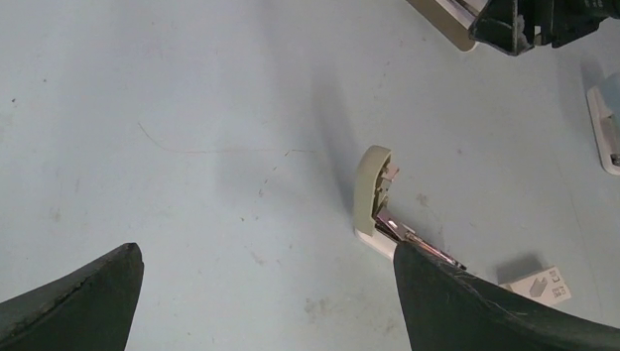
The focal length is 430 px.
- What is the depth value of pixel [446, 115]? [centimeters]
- It's about 46.0 centimeters away.
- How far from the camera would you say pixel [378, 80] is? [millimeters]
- Estimated at 455 millimeters.
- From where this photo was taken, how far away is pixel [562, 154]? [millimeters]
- Roughly 477 millimeters from the viewpoint.
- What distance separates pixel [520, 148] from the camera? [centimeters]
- I'd estimate 46.7 centimeters.
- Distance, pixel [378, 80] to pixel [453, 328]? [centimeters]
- That's roughly 38.0 centimeters.
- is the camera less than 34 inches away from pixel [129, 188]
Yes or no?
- yes
